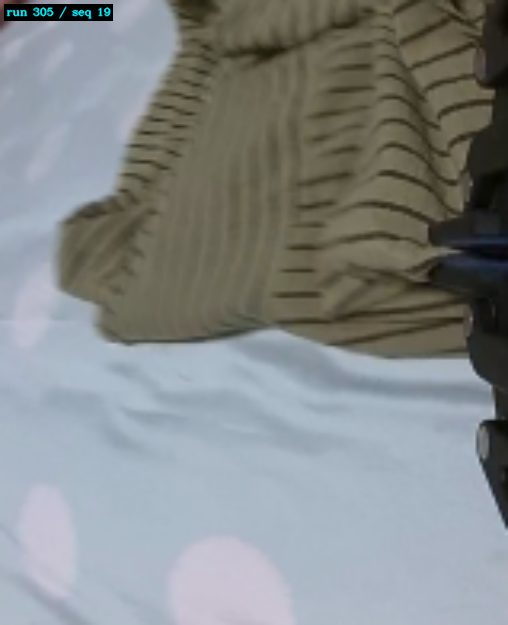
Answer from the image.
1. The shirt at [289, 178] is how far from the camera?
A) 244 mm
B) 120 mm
A
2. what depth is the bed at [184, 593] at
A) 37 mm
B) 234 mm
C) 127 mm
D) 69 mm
B
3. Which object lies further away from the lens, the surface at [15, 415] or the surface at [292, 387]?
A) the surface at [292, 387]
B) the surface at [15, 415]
B
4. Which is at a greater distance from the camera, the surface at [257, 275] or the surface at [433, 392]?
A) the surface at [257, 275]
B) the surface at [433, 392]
A
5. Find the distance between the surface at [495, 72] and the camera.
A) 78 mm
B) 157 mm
A
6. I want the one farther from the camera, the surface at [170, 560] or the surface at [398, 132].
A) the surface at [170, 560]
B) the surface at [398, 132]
A
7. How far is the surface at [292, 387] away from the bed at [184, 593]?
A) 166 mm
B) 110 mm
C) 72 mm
B
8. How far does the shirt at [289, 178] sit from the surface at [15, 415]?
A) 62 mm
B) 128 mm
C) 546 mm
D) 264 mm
D
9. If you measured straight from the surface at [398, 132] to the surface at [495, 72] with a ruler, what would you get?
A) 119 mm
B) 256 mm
A
